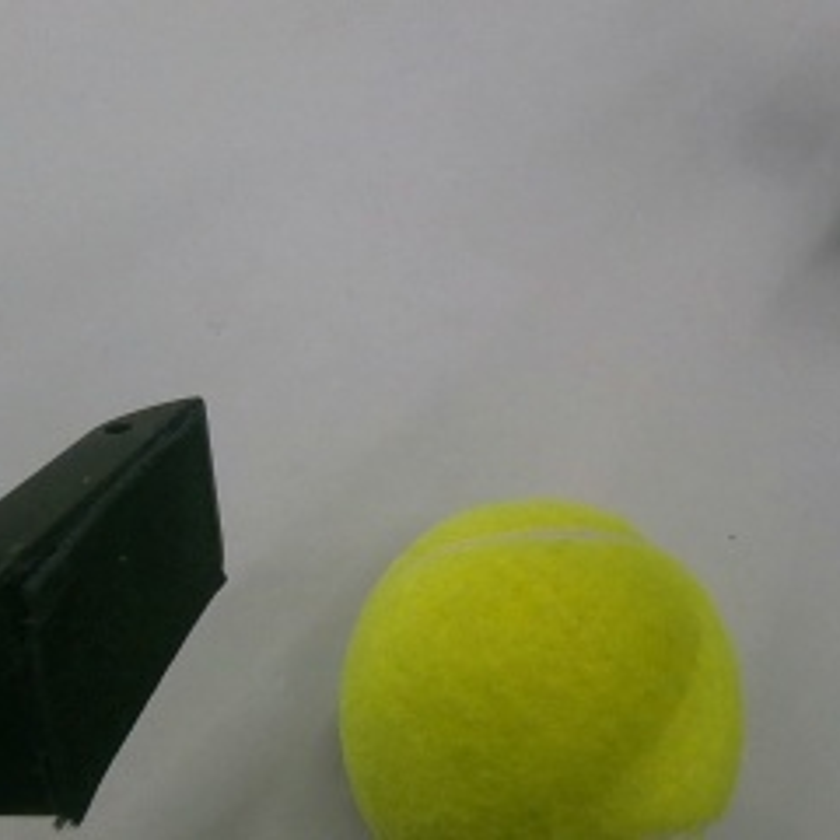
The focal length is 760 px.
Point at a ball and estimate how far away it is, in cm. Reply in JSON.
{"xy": [540, 677], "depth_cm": 9.8}
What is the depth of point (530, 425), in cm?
19.3
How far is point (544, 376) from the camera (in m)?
0.201
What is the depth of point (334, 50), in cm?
24.3
